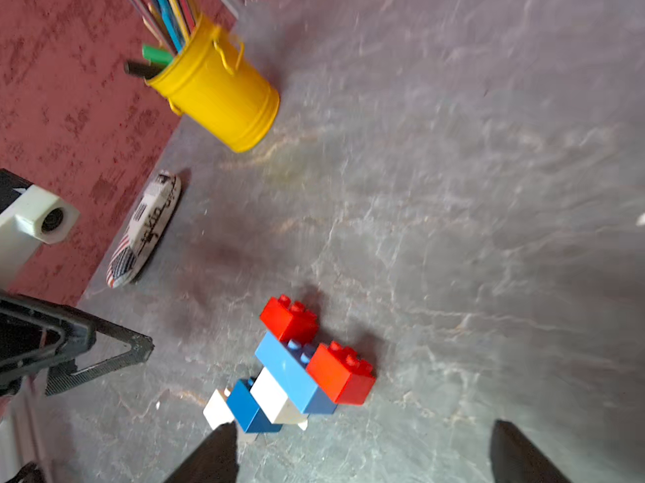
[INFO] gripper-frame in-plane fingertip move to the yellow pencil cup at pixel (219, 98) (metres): left by 0.156, up by 0.066
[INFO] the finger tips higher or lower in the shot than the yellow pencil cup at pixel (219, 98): lower
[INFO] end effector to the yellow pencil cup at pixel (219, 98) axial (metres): 0.338
